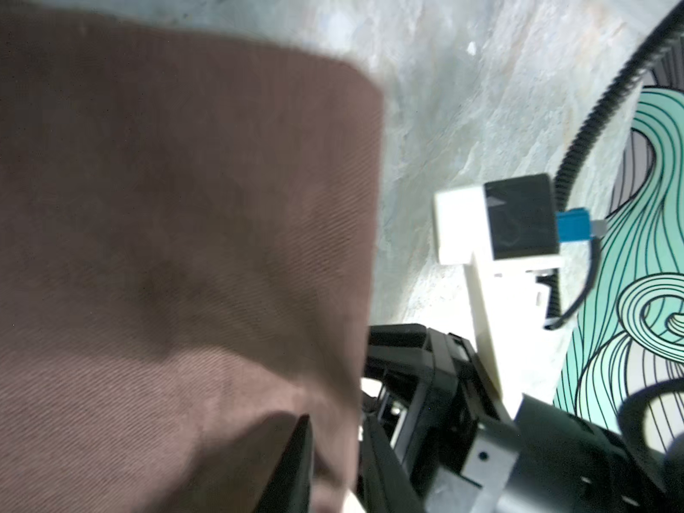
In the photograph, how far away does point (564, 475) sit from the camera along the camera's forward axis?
4.34 inches

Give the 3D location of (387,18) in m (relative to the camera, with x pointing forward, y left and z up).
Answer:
(0.163, -0.025, 0.123)

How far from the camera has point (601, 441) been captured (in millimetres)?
120

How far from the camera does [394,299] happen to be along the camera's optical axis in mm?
221

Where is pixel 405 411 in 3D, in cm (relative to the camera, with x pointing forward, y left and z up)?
(11.7, -2.6, -6.0)

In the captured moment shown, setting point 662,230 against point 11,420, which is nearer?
point 11,420

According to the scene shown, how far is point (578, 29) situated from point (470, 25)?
141 mm

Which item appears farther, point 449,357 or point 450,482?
point 449,357

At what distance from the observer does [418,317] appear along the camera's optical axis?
24.2 cm

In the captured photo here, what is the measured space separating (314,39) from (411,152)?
8.6 centimetres

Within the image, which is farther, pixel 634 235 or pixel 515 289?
pixel 634 235

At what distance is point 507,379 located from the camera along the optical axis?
11.7 cm

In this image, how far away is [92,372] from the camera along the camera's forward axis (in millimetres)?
84

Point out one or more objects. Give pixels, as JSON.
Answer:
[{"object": "brown cloth", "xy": [155, 222]}]

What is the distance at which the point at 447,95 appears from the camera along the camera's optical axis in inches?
7.87

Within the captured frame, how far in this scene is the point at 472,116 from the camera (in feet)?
0.713

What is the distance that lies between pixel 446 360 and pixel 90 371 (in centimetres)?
13.0

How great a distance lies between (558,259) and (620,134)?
0.374 m
